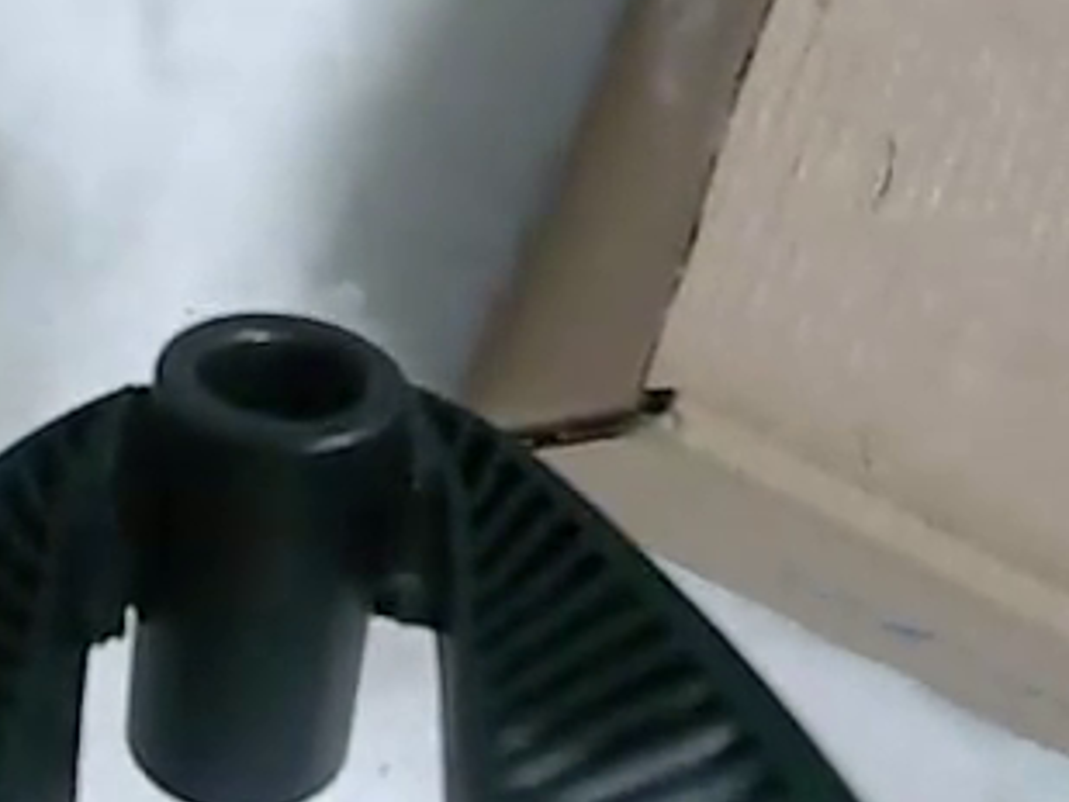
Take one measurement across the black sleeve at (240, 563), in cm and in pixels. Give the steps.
Real size ≈ 2.0 cm
Opposite edges: (138, 558), (387, 572)
Size in the image = √((387 − 138)² + (572 − 558)²) = 249 px
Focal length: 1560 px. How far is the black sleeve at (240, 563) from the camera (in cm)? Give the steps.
Depth = focal length × real size ÷ size in the image = 1560 × 2.0 ÷ 249 = 12.5 cm
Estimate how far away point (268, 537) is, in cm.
11.7
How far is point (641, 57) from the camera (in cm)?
18.0
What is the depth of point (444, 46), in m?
0.192
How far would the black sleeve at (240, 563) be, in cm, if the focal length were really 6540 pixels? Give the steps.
Depth = focal length × real size ÷ size in the image = 6540 × 2.0 ÷ 249 = 52.5 cm
